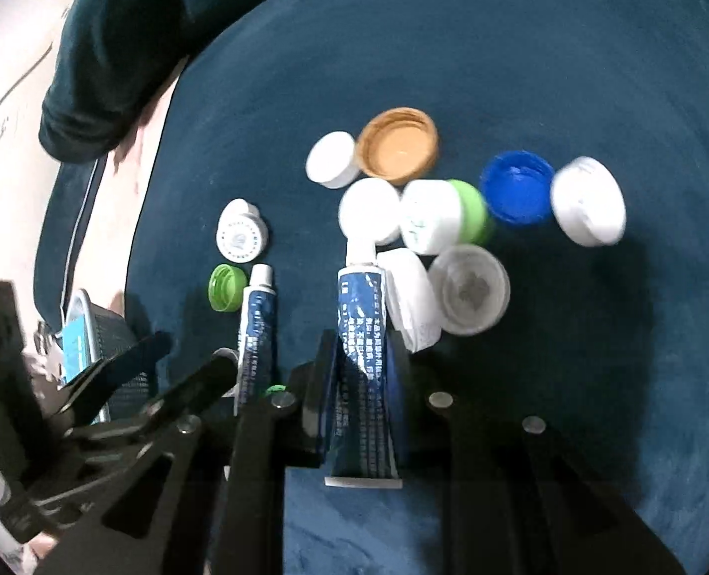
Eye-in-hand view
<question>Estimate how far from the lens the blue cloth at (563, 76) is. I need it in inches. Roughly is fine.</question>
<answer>4 inches</answer>
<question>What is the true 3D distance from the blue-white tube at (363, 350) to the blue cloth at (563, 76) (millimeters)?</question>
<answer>152 millimeters</answer>
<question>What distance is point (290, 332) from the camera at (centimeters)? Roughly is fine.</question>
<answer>16 centimeters</answer>
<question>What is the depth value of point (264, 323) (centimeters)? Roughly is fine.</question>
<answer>16 centimeters</answer>
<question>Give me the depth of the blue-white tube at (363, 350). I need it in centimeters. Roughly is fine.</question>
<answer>11 centimeters</answer>
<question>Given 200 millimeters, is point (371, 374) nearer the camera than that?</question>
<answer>yes</answer>
